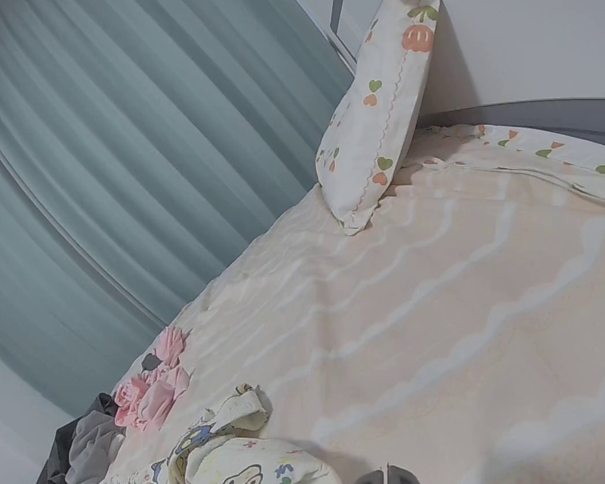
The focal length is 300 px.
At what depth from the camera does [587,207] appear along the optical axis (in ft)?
0.49

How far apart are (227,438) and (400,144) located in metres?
0.44

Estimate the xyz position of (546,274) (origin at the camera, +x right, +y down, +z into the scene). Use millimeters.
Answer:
(144, 12, 139)

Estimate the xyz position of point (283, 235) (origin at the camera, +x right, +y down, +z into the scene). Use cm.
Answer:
(-4.9, -1.7, 78.7)

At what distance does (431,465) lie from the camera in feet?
0.34

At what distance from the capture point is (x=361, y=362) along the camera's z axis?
0.679ft

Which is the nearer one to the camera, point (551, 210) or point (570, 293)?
point (570, 293)

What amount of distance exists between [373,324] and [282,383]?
103mm

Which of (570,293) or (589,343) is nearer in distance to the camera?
(589,343)

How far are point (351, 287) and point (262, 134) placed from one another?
1306 mm

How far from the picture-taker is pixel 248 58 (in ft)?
4.47

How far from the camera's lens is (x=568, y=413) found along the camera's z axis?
0.07 meters

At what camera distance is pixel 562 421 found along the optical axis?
7.3 cm

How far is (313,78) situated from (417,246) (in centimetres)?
135.6

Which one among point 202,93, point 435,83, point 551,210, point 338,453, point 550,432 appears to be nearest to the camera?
point 550,432

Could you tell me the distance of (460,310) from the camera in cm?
17.3

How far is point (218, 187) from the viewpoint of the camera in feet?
5.05

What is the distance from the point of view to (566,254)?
0.14m

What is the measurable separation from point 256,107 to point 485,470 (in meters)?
1.57

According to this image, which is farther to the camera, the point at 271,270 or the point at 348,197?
the point at 271,270

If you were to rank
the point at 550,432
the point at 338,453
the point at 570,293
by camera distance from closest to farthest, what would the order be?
the point at 550,432
the point at 570,293
the point at 338,453

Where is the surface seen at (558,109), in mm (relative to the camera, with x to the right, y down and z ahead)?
(292, -183, 273)

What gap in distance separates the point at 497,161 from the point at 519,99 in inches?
4.59
